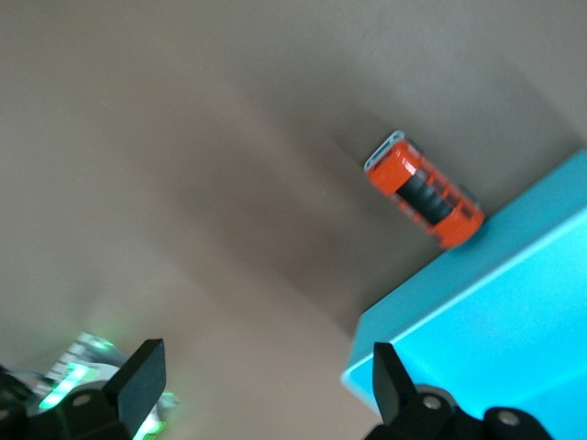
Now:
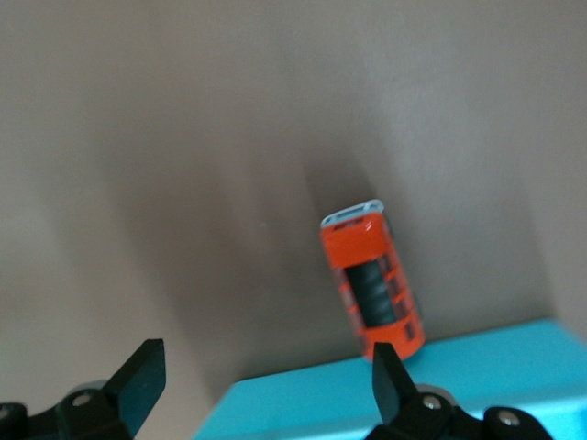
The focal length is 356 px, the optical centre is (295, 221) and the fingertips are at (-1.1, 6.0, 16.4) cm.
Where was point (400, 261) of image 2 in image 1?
[435, 166]
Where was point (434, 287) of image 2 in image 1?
[473, 172]
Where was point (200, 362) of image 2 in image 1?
[329, 312]
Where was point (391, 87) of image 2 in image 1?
[364, 43]
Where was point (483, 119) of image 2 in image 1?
[447, 26]
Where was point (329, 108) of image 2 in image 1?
[328, 83]
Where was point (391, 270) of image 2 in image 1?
[430, 176]
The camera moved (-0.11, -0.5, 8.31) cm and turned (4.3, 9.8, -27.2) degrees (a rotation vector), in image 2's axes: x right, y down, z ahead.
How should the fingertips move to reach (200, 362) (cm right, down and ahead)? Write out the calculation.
Same point in image 1: (329, 312)
Lens distortion: small
Corrected for the turn = (329, 312) rotated by (-4.3, -9.8, 27.2) degrees = (217, 332)
Parallax in y = 332 - 362 = -30 px
Pixels from centre = 332 - 221 = 111 px
Depth = (focal length * move down - pixels from centre * move ahead) / parallax = (356 * (-0.5) - 111 * 8.31) / (-30) = (-178 - 922.41) / (-30) = -1100.41 / (-30) = 36.7 cm
Right of the camera ~ -9.9 cm
Down from the camera ~ 14.7 cm
Offset = (right, down, depth) - fingertips = (-9.9, 14.7, 36.7) - (-1.1, 6.0, 16.4) = (-8.8, 8.7, 20.3) cm
Would the fingertips close on that exact spot? no
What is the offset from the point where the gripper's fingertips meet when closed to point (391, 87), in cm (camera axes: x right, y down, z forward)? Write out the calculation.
Same point in image 1: (364, 43)
Lens distortion: small
Corrected for the turn = (364, 43) rotated by (-4.3, -9.8, 27.2) degrees = (366, 114)
Parallax in y = 114 - 87 = 27 px
Pixels from centre = 114 - 221 = -107 px
Depth = (focal length * move down - pixels from centre * move ahead) / parallax = (356 * (-0.5) - (-107) * 8.31) / 27 = (-178 - (-889.17)) / 27 = 711.17 / 27 = 26.3 cm
Right of the camera = (x - centre x) * depth / focal length = (391 - 295) * 26.3 / 356 = 7.1 cm
Down from the camera = (y - centre y) * depth / focal length = (87 - 221) * 26.3 / 356 = -9.9 cm
Offset = (right, down, depth) - fingertips = (7.1, -9.9, 26.3) - (-1.1, 6.0, 16.4) = (8.2, -15.9, 9.9) cm
Would the fingertips close on that exact spot? no
